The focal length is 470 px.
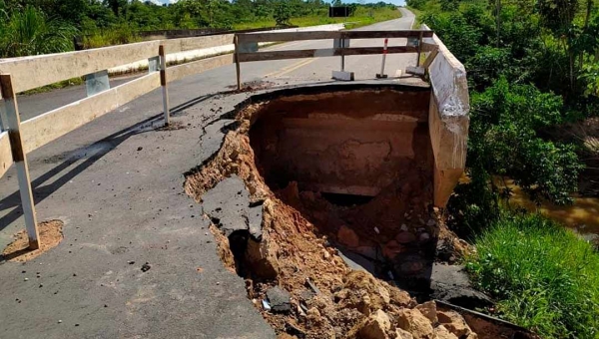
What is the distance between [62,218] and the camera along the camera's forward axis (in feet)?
13.4

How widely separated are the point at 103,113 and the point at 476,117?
7902 millimetres

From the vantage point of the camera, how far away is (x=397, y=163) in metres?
9.59

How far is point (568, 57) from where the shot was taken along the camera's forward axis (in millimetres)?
14383

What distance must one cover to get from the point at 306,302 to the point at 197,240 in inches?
39.4

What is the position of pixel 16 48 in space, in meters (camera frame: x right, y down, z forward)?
(-7.39, -3.17, 12.20)

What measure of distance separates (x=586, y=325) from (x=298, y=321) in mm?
4339

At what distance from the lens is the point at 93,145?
622 centimetres

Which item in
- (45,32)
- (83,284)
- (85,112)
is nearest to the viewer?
(83,284)

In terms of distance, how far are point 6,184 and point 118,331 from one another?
311cm

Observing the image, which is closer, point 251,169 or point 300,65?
point 251,169

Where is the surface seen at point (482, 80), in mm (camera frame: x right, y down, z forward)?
(5387, -2627, 13734)

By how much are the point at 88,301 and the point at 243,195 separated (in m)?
2.19

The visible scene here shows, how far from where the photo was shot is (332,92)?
923 cm

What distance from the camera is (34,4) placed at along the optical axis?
24438mm

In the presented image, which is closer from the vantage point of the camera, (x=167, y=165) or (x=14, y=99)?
(x=14, y=99)

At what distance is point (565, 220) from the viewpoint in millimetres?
10781

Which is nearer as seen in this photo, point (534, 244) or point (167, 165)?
point (167, 165)

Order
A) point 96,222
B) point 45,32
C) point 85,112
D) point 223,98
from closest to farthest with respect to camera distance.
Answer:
point 96,222 → point 85,112 → point 223,98 → point 45,32

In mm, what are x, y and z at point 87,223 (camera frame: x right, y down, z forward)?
(-1812, 465, 3990)

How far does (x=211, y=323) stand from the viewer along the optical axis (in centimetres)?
275

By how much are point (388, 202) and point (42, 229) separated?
6698mm

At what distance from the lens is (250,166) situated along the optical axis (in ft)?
22.3
